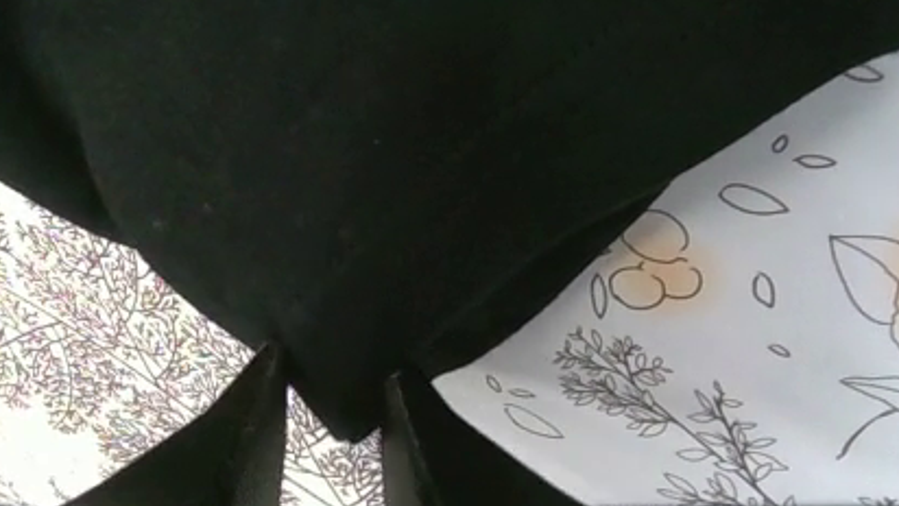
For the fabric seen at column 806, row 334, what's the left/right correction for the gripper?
Lining my fingers up with the fabric seen at column 806, row 334 takes a sideways move of 0.070 m right.

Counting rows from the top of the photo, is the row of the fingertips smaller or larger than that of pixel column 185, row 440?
The row number is smaller for the fingertips.

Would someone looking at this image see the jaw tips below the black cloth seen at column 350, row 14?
Yes.

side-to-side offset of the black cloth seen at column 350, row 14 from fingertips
Laterally, the black cloth lies away from the gripper tips by 0.003 m right.

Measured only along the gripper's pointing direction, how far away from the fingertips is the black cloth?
For the fingertips to be even with the black cloth, the arm must advance 0.022 m.

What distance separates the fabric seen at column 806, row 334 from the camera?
Along the camera's viewing axis, the fabric seen at column 806, row 334 is 0.125 m out.

